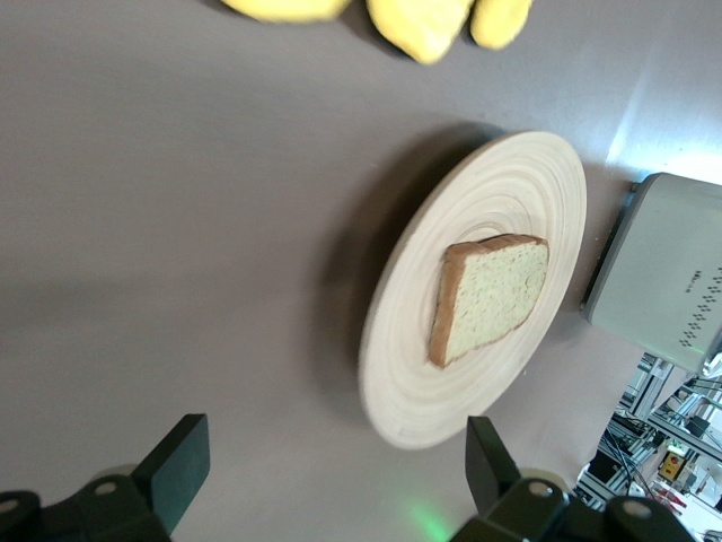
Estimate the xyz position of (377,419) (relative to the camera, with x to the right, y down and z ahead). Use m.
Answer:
(0.010, 0.111, 0.337)

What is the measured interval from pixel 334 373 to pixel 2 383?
209 millimetres

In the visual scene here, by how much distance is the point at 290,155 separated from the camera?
24.6 centimetres

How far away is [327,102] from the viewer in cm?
24.7

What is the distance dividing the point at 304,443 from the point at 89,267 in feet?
0.735

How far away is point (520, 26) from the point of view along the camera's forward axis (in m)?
0.299

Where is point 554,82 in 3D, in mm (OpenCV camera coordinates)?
(169, -172, 387)

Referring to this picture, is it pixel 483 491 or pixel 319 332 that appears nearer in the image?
pixel 483 491

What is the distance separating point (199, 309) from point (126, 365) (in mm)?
46

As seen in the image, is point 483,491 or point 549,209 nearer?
point 483,491

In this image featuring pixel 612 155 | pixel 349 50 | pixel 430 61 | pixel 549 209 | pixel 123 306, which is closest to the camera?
pixel 123 306

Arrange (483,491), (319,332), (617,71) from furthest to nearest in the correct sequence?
(617,71) > (319,332) > (483,491)

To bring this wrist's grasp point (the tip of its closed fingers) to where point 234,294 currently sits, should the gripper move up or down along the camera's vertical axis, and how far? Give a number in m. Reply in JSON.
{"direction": "up", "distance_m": 0.051}

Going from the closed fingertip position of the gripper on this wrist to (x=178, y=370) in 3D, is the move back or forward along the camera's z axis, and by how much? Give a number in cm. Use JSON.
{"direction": "forward", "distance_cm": 8.8}

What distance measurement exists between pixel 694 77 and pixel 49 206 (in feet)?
2.519

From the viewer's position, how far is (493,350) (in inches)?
17.77

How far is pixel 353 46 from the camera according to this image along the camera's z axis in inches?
9.60

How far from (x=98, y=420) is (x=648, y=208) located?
654 mm

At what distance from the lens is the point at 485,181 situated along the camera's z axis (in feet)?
1.051

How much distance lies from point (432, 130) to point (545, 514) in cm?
26.7

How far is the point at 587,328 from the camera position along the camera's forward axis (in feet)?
2.414

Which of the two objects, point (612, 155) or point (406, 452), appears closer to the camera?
point (406, 452)

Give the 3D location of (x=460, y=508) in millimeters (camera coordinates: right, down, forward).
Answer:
(151, 364, 679)

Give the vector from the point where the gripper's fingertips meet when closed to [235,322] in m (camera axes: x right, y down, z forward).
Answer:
(-0.068, -0.034, 0.101)

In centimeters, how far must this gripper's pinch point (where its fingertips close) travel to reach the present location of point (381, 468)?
32.9

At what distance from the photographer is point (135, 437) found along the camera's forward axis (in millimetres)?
252

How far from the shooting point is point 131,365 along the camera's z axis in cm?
23.3
